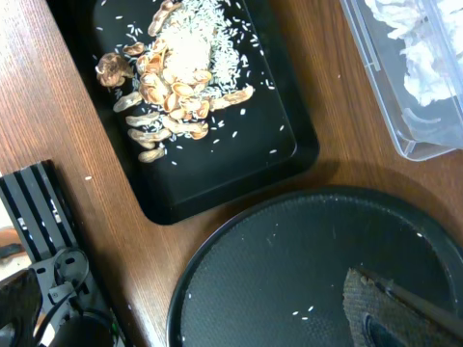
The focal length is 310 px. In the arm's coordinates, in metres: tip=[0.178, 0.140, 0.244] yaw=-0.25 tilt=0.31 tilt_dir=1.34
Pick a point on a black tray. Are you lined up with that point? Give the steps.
Black tray: pixel (214, 176)
Spot straight below the gripper: (195, 169)
Offset right in the image ≈ 0.022 m
Offset up in the image ≈ -0.008 m
Image right, in the arm's axes = (cos(yaw), sin(yaw)) = (cos(-0.25), sin(-0.25)) = (0.969, -0.247)
Image up, in the arm's axes = (-sin(yaw), cos(yaw)) = (0.247, 0.969)
Move = offset right × image right + offset up × image up = 0.022 × (0.969, -0.247) + (-0.008) × (0.247, 0.969) = (0.019, -0.013) m
Target = tip + move = (0.178, 0.140) + (0.019, -0.013) = (0.197, 0.127) m
Length of the move = √(0.019² + (-0.013)²) = 0.023 m
Lined up (within 0.02 m)? 0.023 ≥ 0.02, so no
